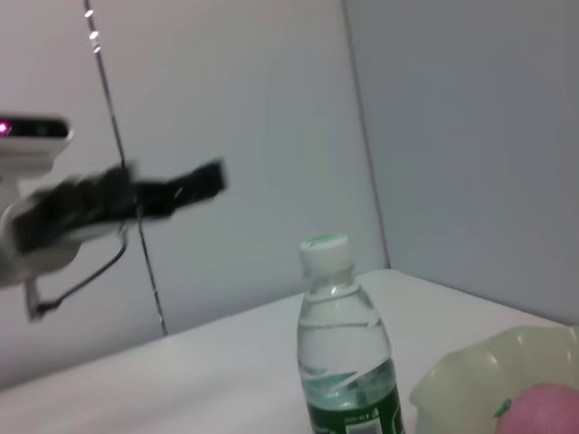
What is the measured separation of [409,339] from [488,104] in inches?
10.48

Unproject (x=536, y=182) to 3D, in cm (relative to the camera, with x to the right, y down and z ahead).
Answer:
(24.2, -3.6, 55.4)

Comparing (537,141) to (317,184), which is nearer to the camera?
(537,141)

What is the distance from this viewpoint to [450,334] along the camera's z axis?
23.15 inches

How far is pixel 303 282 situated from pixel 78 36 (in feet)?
1.507

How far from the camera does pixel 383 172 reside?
2.646 ft

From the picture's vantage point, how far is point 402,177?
0.765m

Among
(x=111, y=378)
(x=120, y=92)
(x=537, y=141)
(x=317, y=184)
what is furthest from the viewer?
(x=317, y=184)

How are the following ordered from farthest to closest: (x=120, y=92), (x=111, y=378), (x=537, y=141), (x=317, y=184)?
(x=317, y=184), (x=120, y=92), (x=111, y=378), (x=537, y=141)

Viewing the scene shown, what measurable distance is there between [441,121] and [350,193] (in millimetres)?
212

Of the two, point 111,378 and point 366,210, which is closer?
point 111,378

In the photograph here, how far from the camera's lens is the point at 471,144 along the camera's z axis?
624 mm

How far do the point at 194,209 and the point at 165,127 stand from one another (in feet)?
0.396

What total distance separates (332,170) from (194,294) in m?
0.274

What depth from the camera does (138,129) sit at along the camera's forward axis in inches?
29.35

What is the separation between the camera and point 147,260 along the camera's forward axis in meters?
0.772

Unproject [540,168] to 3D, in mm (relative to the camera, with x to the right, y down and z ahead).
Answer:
(242, -49, 546)

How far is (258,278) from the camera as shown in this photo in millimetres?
816

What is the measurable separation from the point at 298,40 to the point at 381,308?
1.299 ft

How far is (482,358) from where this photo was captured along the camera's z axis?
42.4 cm

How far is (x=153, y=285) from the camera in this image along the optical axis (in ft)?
2.553

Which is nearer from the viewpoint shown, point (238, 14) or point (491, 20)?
point (491, 20)

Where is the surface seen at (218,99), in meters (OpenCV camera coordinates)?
(-0.108, -0.167, 0.769)
